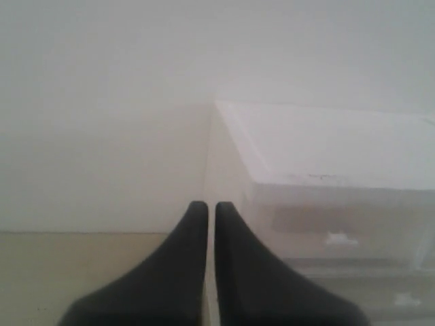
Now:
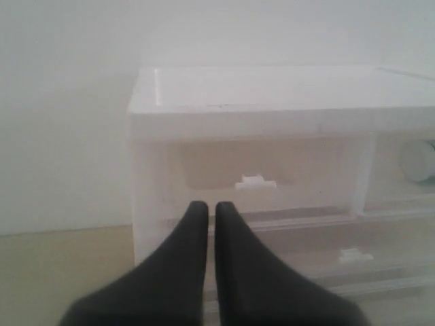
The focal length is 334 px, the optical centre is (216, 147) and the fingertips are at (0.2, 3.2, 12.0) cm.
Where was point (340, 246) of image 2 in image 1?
[397, 292]
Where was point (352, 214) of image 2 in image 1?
[411, 268]
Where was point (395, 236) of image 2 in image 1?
out of view
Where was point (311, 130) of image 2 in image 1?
[394, 204]
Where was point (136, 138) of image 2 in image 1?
[256, 201]
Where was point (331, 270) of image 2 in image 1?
[386, 309]
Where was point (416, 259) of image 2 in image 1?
out of view
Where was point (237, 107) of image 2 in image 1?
[336, 181]
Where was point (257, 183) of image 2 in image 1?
[343, 240]
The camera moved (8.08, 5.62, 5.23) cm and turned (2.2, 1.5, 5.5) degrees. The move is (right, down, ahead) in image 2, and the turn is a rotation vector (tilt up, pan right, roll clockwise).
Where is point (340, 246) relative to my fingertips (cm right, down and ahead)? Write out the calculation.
Same point in image 1: (397, 292)
Lens distortion: small
With the camera's turn undone = (397, 292) rotated by (-2.2, -1.5, -5.5) degrees = (402, 287)
Parallax in x = 402 - 340 = 62 px
Pixels from centre = 402 - 216 = 186 px
Depth = (focal length * move right - pixels from centre * move ahead) / parallax = (334 * 8.08 - 186 * 5.23) / 62 = (2698.72 - 972.78) / 62 = 1725.94 / 62 = 27.8 cm
Right of the camera = (x - centre x) * depth / focal length = (340 - 216) * 27.8 / 334 = 10.3 cm
Down from the camera = (y - centre y) * depth / focal length = (246 - 147) * 27.8 / 334 = 8.2 cm
From the fingertips = (right, down, depth) - fingertips = (10.3, 8.2, 27.8) - (0.2, 3.2, 12.0) = (10.1, 5.0, 15.8) cm
Between the fingers? no
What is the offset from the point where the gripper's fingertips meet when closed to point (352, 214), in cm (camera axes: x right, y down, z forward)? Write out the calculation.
Same point in image 1: (411, 268)
Lens distortion: small
With the camera's turn undone = (411, 268) rotated by (-2.2, -1.5, -5.5) degrees = (413, 262)
Parallax in x = 413 - 352 = 61 px
Pixels from centre = 413 - 216 = 197 px
Depth = (focal length * move right - pixels from centre * move ahead) / parallax = (334 * 8.08 - 197 * 5.23) / 61 = (2698.72 - 1030.31) / 61 = 1668.41 / 61 = 27.4 cm
Right of the camera = (x - centre x) * depth / focal length = (352 - 216) * 27.4 / 334 = 11.2 cm
Down from the camera = (y - centre y) * depth / focal length = (214 - 147) * 27.4 / 334 = 5.5 cm
From the fingertips = (right, down, depth) - fingertips = (11.2, 5.5, 27.4) - (0.2, 3.2, 12.0) = (11.0, 2.3, 15.4) cm
Between the fingers? no
